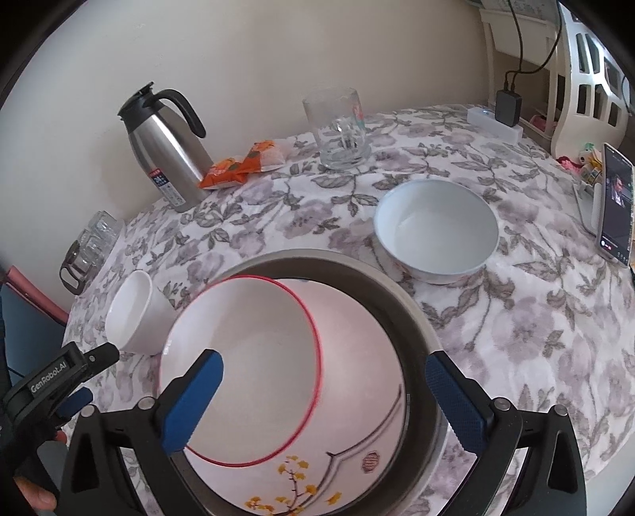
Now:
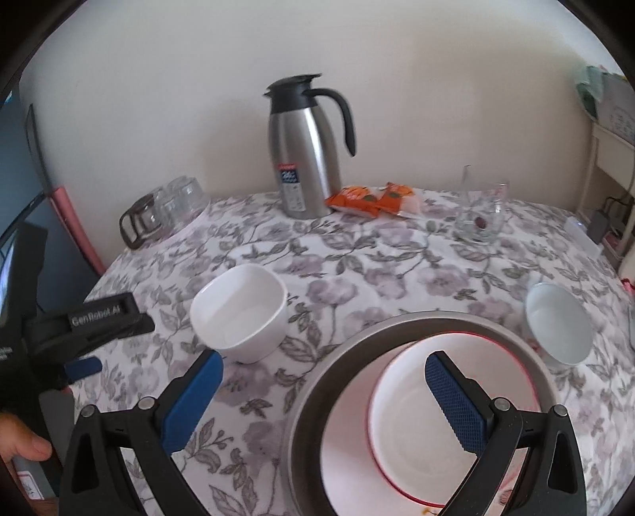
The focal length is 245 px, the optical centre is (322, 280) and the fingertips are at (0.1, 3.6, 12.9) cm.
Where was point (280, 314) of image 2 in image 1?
[150, 307]
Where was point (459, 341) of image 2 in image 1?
[229, 290]
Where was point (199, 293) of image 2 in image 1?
[108, 312]
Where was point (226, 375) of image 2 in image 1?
[146, 369]
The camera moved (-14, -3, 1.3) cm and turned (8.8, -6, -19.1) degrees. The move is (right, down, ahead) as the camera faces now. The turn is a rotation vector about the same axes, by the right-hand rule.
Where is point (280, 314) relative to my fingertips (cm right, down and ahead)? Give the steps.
Same point in image 1: (150, 307)
Lens distortion: too large to triangulate
Depth ≈ 23.9 cm
Right of the camera ≈ -4.1 cm
Down from the camera ≈ 3.5 cm
From the fingertips = (right, down, depth) − fingertips = (-4.1, 3.5, 23.9) − (0.1, 3.6, 12.9) = (-4.2, -0.1, 11.0) cm
Between the fingers? no
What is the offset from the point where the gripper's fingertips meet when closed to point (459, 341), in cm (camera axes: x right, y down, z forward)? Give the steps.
Same point in image 1: (229, 290)
Lens distortion: too large to triangulate
Depth ≈ 14.5 cm
Right of the camera ≈ 9.4 cm
Down from the camera ≈ 4.2 cm
From the fingertips = (right, down, depth) − fingertips = (9.4, 4.2, 14.5) − (0.1, 3.6, 12.9) = (9.3, 0.6, 1.6) cm
Between the fingers? no
